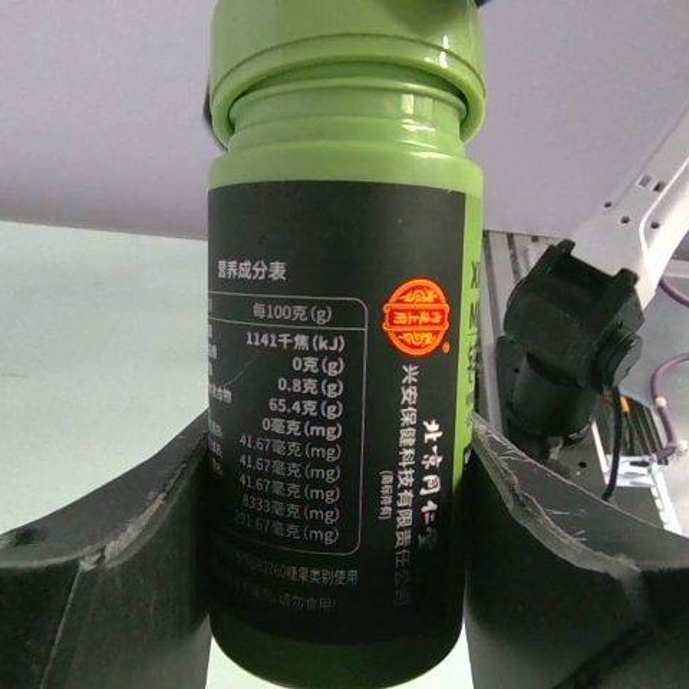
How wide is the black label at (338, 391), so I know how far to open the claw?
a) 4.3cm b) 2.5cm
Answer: a)
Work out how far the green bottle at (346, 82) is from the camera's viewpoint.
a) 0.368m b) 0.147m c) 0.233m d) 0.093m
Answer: d)
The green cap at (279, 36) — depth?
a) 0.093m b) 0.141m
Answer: a)
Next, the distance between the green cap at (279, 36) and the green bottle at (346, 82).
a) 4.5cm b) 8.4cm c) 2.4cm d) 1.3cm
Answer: d)
